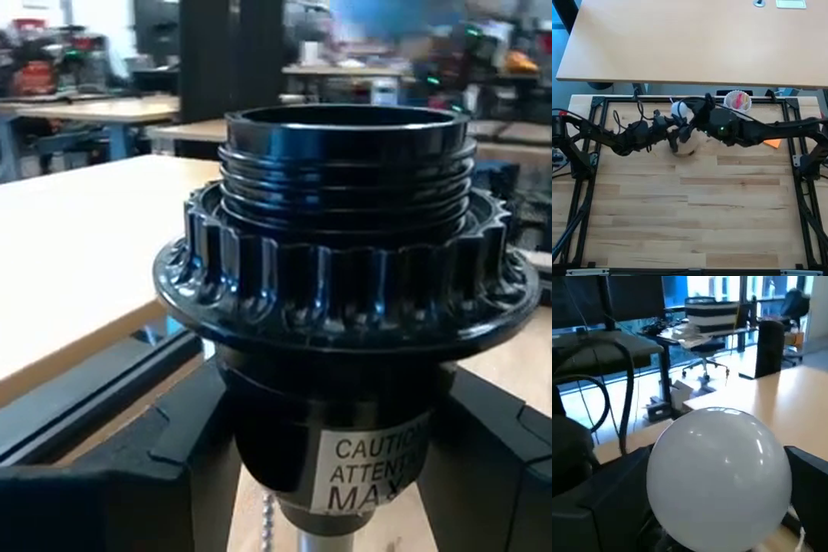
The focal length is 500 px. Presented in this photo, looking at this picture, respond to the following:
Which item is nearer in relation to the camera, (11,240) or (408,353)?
(408,353)

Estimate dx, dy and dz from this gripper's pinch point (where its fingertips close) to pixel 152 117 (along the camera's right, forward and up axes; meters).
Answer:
(-0.647, 2.463, 0.839)

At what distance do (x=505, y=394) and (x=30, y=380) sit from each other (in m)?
0.45

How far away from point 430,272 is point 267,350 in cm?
2.3

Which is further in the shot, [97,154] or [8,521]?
[97,154]

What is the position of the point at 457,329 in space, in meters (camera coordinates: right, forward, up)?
(0.023, 0.063, -0.007)

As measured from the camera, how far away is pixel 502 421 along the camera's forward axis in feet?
0.23

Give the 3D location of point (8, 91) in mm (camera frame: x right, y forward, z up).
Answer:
(-1792, 3340, 1239)

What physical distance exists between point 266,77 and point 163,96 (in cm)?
88.6

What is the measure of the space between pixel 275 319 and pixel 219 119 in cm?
272.8

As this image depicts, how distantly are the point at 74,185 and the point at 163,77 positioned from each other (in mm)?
2888

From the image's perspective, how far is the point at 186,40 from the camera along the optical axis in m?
2.33

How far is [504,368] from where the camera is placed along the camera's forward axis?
41.1cm

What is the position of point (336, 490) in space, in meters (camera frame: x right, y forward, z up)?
(0.010, 0.077, -0.034)

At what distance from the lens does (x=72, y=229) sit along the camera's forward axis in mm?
825

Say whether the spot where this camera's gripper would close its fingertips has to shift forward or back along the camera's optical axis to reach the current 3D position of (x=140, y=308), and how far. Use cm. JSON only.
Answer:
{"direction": "forward", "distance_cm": 44.9}

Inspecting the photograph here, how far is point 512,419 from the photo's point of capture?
69 mm

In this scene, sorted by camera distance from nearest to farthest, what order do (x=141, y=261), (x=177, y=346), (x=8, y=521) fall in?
(x=8, y=521) < (x=177, y=346) < (x=141, y=261)

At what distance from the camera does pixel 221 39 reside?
2.55m

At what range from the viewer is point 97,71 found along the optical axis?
3.73 meters

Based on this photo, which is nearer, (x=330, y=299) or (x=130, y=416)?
(x=330, y=299)

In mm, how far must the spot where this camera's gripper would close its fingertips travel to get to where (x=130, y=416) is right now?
284

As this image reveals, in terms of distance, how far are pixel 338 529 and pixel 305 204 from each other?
0.191 feet

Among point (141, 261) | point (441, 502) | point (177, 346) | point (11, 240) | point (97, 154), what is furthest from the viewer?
point (97, 154)

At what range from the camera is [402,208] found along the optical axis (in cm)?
6.3

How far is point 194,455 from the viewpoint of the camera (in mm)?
60

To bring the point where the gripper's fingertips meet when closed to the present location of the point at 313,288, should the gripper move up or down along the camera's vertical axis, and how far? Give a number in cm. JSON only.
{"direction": "up", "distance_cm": 1.8}
